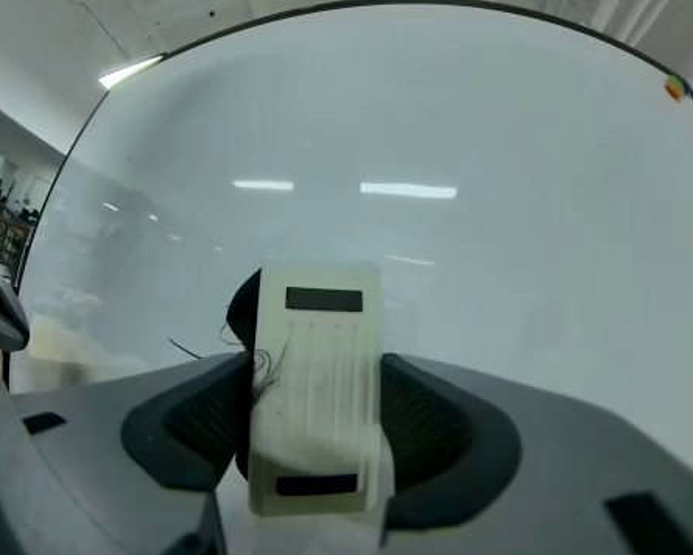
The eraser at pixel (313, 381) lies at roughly 9.0 cm from the camera.
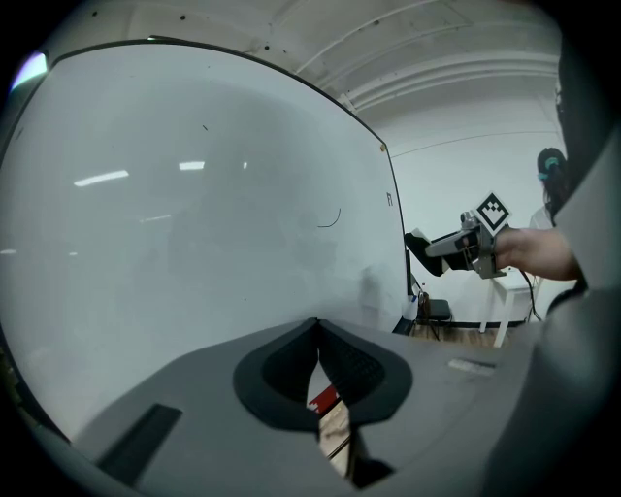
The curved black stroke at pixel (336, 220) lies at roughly 32.3 cm from the camera.
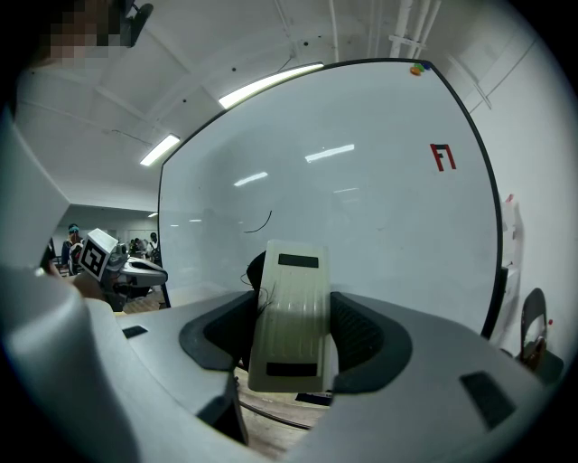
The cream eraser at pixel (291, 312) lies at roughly 8.4 cm from the camera.
